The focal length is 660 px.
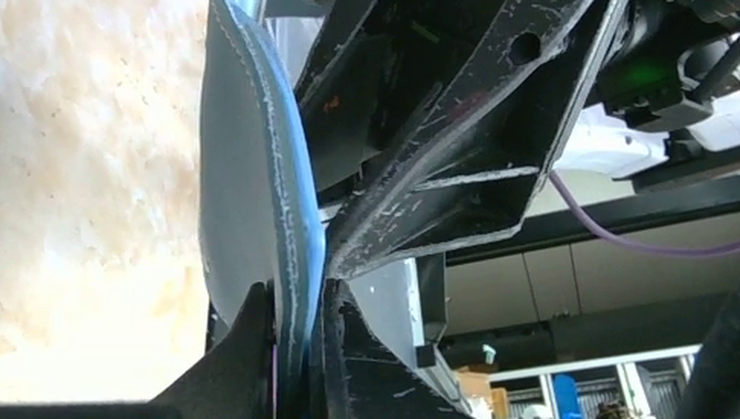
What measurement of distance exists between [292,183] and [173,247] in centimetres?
25.0

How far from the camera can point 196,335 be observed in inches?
13.58

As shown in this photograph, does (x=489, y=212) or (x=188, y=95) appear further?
(x=188, y=95)

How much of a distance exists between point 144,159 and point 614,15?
0.23 meters

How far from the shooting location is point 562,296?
170.19 inches

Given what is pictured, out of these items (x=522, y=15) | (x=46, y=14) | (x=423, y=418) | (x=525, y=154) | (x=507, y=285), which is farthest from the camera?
(x=507, y=285)

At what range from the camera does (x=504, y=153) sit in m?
0.21

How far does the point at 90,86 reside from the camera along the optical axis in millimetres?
297

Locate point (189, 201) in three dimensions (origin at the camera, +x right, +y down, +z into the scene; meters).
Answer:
(-0.104, -0.004, 0.371)

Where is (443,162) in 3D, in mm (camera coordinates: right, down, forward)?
(20, -13, 187)

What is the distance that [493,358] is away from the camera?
415.7 cm

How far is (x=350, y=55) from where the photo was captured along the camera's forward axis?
0.634ft

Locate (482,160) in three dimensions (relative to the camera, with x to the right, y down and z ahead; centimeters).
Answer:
(3.3, -1.5, 20.2)

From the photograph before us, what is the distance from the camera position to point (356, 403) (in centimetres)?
8.4

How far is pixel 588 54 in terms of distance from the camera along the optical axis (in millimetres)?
190

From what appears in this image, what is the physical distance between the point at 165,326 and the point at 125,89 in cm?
12.2

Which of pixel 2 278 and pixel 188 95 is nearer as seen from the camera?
pixel 2 278

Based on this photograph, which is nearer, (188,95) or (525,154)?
(525,154)

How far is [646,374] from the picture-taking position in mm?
3778

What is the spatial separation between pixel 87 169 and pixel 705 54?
0.27m

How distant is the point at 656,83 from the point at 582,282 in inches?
168.31

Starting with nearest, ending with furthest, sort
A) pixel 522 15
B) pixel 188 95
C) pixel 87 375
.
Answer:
pixel 522 15
pixel 87 375
pixel 188 95

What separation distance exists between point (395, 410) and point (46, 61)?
25.0cm
